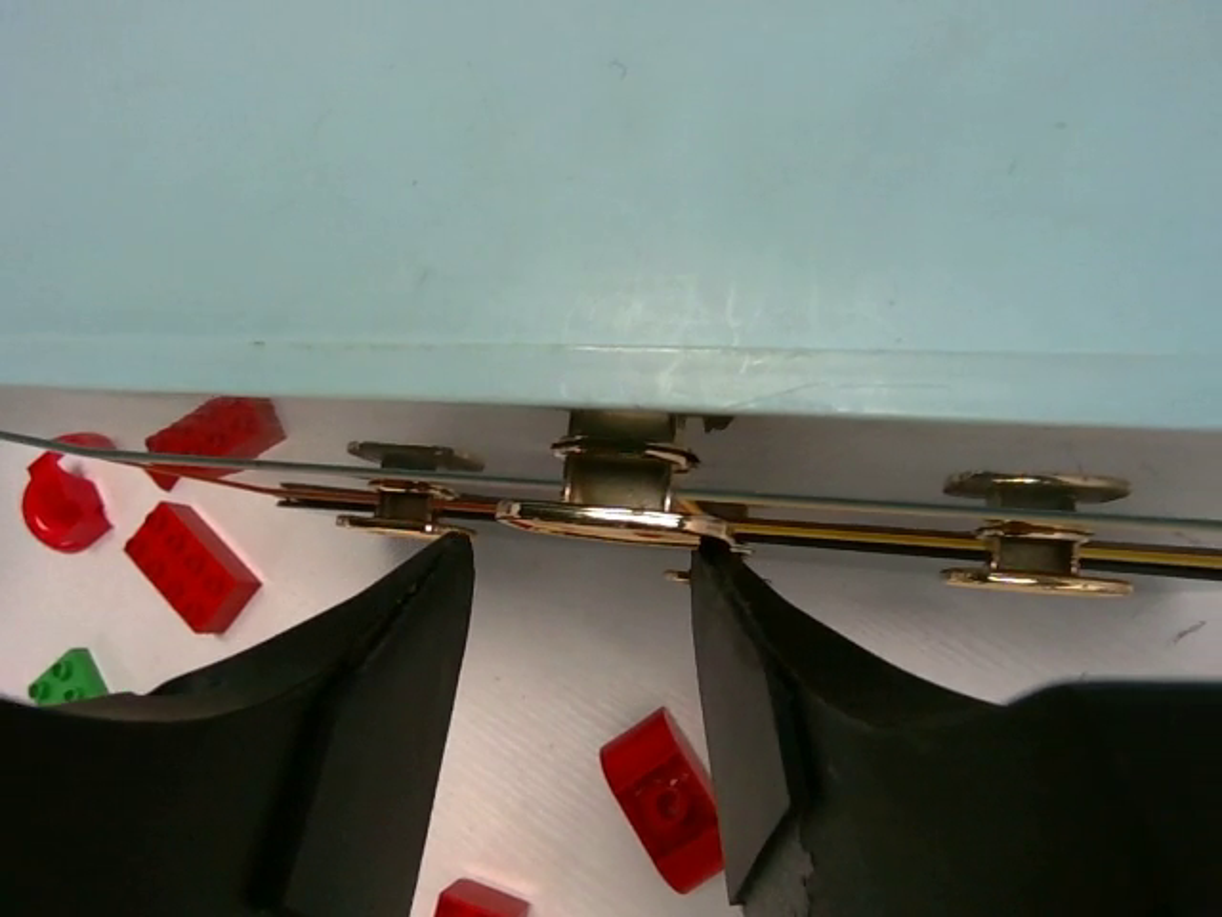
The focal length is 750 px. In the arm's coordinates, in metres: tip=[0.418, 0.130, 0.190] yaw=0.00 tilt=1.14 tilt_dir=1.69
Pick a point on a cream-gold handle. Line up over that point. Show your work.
Cream-gold handle: at (615, 518)
Going straight down, the gripper lands at: (579, 552)
Offset right in the picture ≈ 0.016 m
Offset up in the picture ≈ 0.000 m
Picture right, in the arm's axes = (cos(yaw), sin(yaw)) = (cos(0.00), sin(0.00)) = (1.000, 0.000)
Picture up, in the arm's axes = (-sin(yaw), cos(yaw)) = (0.000, 1.000)
Move = offset right × picture right + offset up × picture up = 0.016 × (1.000, 0.000) + 0.000 × (0.000, 1.000) = (0.016, 0.000) m
New position = tip + move = (0.418, 0.130) + (0.016, 0.000) = (0.434, 0.130) m
Distance to move = √(0.016² + 0.000²) = 0.016 m
Lined up already (within 0.02 m)? 0.016 < 0.02, so yes
